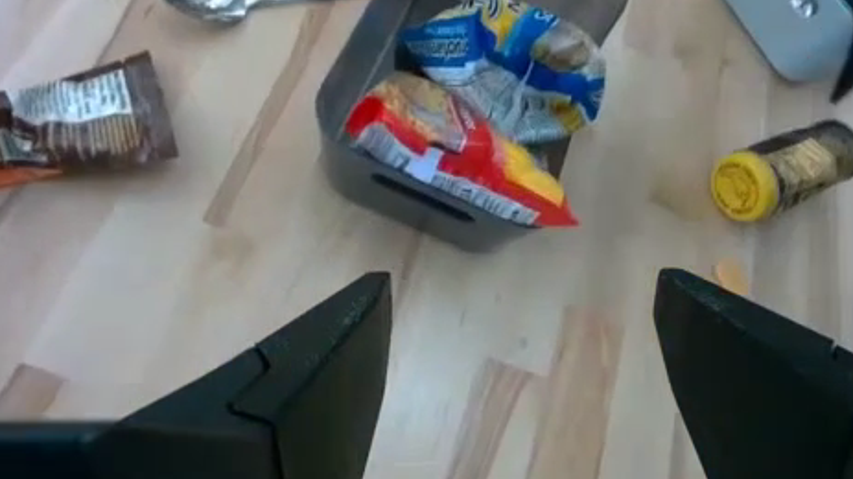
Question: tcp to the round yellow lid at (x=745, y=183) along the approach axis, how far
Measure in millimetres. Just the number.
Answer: 289

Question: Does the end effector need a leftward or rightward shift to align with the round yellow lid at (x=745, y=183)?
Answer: right

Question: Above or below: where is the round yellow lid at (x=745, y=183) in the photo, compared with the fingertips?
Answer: above

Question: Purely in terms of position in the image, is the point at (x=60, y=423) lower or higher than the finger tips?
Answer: lower

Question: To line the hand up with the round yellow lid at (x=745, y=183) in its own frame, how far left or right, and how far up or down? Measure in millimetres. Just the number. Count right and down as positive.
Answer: (175, 79)

